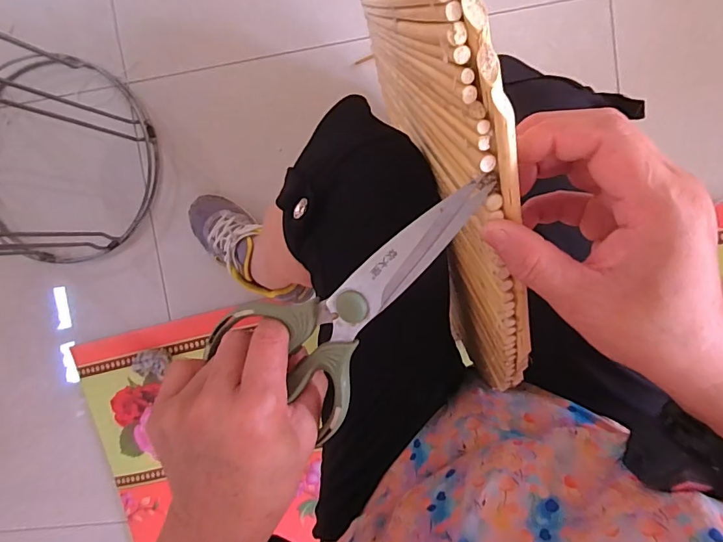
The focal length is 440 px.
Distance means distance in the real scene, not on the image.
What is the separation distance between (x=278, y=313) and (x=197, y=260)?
0.639 m

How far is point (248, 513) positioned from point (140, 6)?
0.841 meters

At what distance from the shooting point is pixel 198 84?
2.496ft

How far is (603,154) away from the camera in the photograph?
0.174m

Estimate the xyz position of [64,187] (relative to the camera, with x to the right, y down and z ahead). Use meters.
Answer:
(-0.608, -0.171, 0.900)

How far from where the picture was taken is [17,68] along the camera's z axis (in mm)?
632

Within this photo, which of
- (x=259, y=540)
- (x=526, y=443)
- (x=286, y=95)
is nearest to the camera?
(x=259, y=540)

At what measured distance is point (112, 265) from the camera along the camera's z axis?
80.4 cm

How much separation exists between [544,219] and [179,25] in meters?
0.760

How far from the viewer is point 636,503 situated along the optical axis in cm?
25.1

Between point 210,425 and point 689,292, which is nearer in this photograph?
point 689,292

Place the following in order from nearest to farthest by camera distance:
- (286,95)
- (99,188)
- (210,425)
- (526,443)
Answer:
(210,425), (526,443), (286,95), (99,188)

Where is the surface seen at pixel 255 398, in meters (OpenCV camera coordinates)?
(-0.053, 0.064, 0.221)

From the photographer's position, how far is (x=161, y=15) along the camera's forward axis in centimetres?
74.8

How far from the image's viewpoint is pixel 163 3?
2.445ft

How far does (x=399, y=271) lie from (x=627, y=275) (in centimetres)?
9.8

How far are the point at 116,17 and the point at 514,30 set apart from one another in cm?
67.9

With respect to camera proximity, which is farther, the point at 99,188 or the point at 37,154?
the point at 99,188

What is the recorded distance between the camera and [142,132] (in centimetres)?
77.9

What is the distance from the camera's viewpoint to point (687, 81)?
0.693m

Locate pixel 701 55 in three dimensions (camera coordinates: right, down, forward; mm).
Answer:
(531, -337, 687)

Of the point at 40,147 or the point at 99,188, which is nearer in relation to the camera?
the point at 40,147

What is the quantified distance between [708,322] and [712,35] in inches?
29.59
